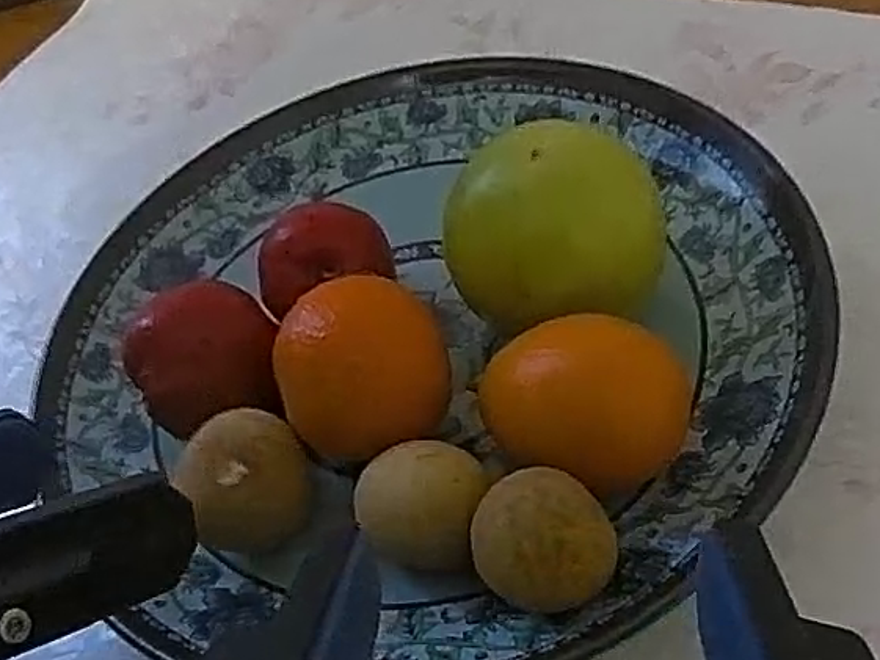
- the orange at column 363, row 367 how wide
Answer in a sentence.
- Edge to edge, the orange at column 363, row 367 spans 3.2 centimeters.
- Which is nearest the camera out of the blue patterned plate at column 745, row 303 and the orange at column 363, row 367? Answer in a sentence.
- The nearer to the camera, of the blue patterned plate at column 745, row 303 and the orange at column 363, row 367, is the orange.
